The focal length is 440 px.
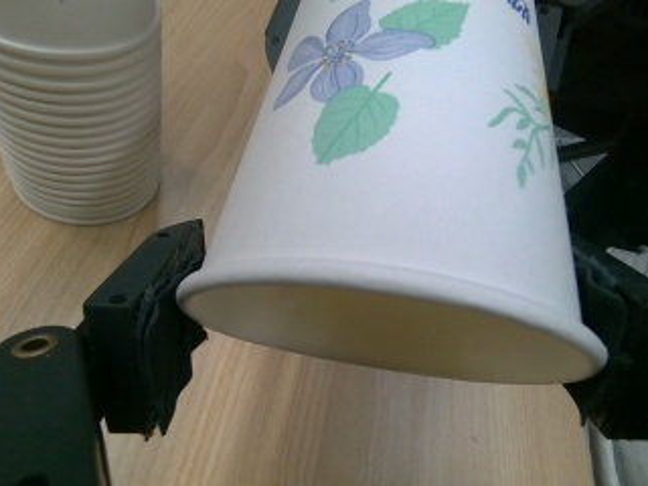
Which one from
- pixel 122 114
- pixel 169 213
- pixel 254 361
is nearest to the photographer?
pixel 122 114

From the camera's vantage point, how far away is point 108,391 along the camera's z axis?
71 millimetres

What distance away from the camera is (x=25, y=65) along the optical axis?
0.148m

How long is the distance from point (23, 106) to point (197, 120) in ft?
0.416

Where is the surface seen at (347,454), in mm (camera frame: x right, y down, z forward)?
(10, 91, 189)

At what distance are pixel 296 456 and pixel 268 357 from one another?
0.044 metres

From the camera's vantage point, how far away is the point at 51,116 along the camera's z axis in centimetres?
16.5

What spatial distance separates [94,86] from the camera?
0.160 m

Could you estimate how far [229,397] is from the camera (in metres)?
0.189

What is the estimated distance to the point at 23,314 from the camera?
0.184 m

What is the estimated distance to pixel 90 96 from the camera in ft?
0.536

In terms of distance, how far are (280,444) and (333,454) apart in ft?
0.076

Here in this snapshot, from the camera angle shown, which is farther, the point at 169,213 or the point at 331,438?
the point at 169,213

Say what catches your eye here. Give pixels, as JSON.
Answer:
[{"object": "cup", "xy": [389, 193]}]

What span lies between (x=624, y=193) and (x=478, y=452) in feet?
1.120

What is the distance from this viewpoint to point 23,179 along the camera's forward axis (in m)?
0.198

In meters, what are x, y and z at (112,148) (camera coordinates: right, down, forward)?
(-0.092, -0.041, 0.188)

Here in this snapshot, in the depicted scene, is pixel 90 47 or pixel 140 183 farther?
pixel 140 183
